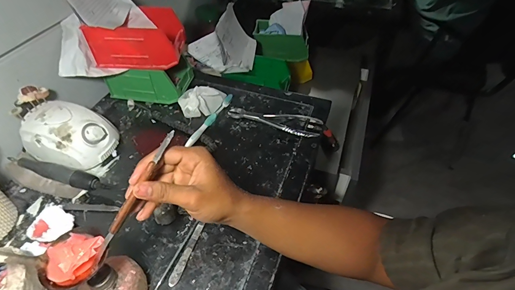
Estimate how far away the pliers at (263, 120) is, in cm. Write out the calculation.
Opposite edges: (228, 111), (319, 136)
Real span across the view ≈ 19.7 cm
Apparent span = √((319 − 228)² + (136 − 111)²) = 94 px
Focal length ≈ 300 px
Distance from the camera = focal length × real span / apparent span = 300 × 19.7 / 94 = 62.9 cm
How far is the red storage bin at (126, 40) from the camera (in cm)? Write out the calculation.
Opposite edges: (82, 33), (185, 34)
Real span across the view ≈ 21.0 cm
Apparent span = √((185 − 82)² + (34 − 33)²) = 103 px
Distance from the camera = focal length × real span / apparent span = 300 × 21.0 / 103 = 61.2 cm
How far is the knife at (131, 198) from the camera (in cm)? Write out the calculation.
Opposite edges: (174, 130), (95, 259)
Real span across the view ≈ 16.8 cm
Apparent span = √((174 − 95)² + (259 − 130)²) = 151 px
Distance from the camera = focal length × real span / apparent span = 300 × 16.8 / 151 = 33.4 cm
